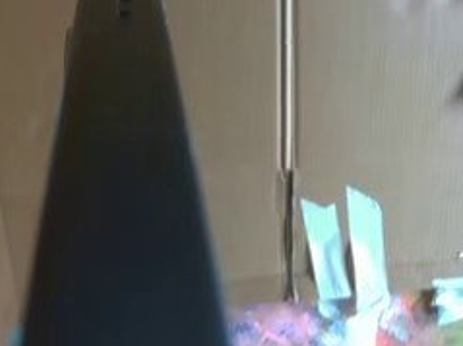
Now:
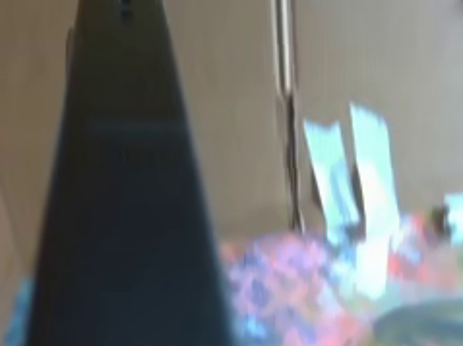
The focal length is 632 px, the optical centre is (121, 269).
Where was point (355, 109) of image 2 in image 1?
[351, 191]
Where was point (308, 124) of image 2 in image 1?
[306, 203]
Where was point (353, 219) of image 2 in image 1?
[345, 294]
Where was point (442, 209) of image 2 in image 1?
[430, 292]
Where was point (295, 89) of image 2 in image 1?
[295, 170]
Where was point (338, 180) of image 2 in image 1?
[331, 256]
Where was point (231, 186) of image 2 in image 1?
[229, 254]
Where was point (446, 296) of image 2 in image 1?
out of view
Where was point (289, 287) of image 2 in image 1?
out of view
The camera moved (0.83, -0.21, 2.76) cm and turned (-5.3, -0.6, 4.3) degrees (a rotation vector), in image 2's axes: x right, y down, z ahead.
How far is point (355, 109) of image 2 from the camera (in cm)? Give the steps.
In image 1: (351, 191)
Lens distortion: small
Without the rotation = (351, 191) rotated by (5.3, 0.6, -4.3) degrees = (354, 113)
Parallax in y = 113 - 109 = 4 px, too small to triangulate
Depth by eye ~ 91.1 cm
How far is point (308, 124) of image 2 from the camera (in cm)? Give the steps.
In image 1: (306, 203)
Lens distortion: small
Without the rotation = (306, 203) rotated by (5.3, 0.6, -4.3) degrees = (308, 129)
Parallax in y = 129 - 124 = 5 px, too small to triangulate
Depth by eye ~ 92.0 cm
